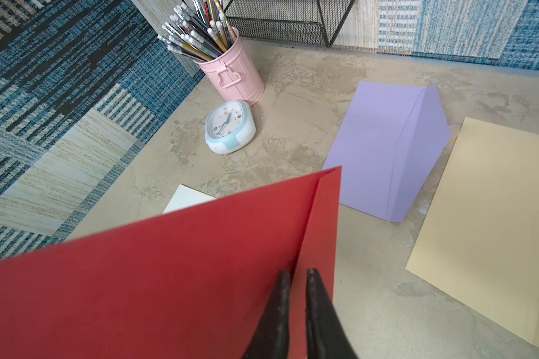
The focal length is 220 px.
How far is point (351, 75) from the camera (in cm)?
42.9
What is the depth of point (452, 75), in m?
0.361
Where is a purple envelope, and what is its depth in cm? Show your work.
Position in the image: (393, 135)
Endpoints: (341, 124), (434, 164)
Size in pixels = sqrt((434 - 341)**2 + (164 - 124)**2) = 101 px
True size ~ 14.7 cm
Distance from the camera = focal length * true size / size in pixels = 220 * 14.7 / 101 = 32.0 cm
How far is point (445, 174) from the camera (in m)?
0.289
